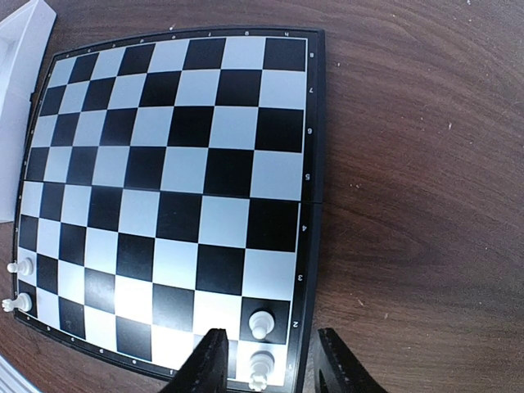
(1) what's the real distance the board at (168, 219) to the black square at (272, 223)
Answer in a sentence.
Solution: Going straight from the board at (168, 219) to the black square at (272, 223) covers 0.070 m.
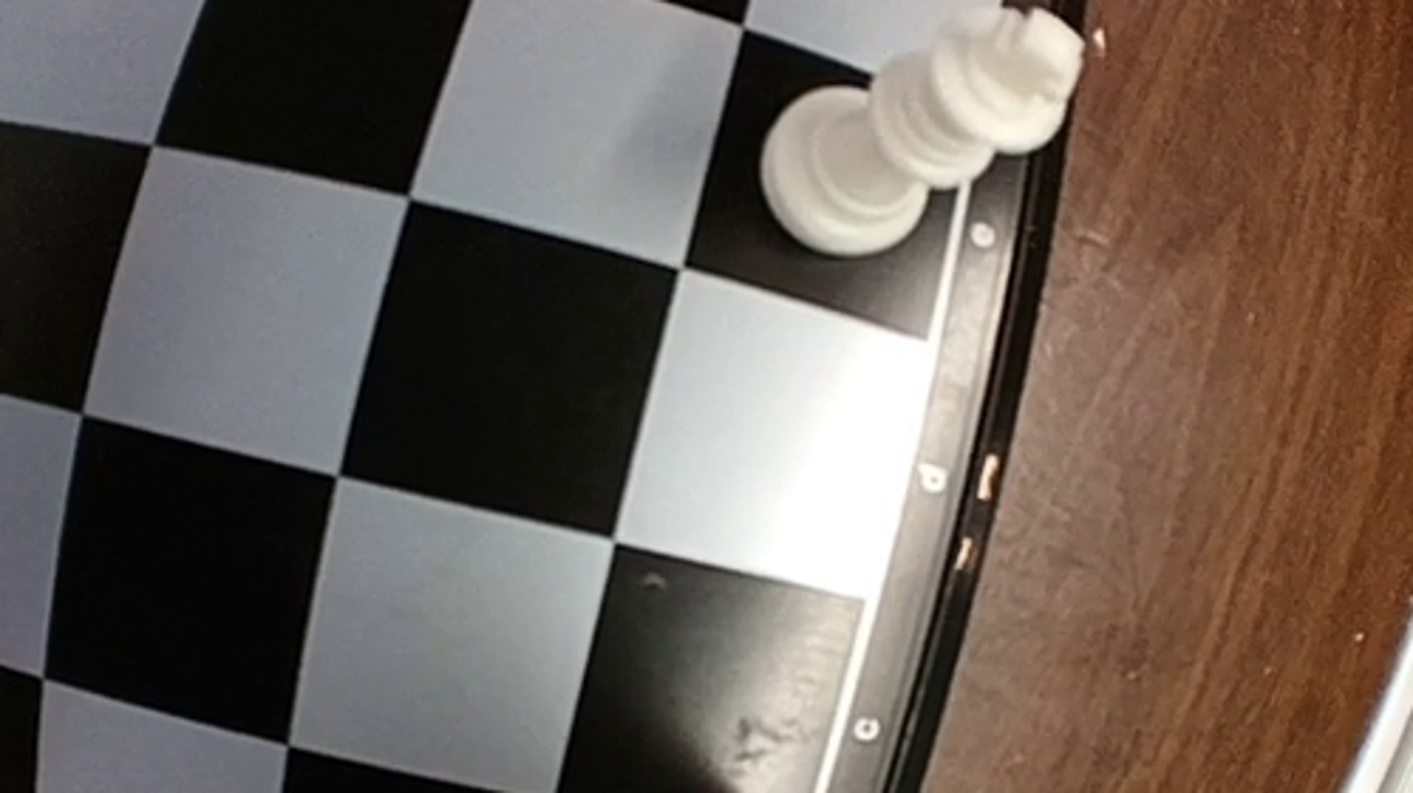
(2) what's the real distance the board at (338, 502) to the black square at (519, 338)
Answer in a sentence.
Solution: Going straight from the board at (338, 502) to the black square at (519, 338) covers 0.027 m.
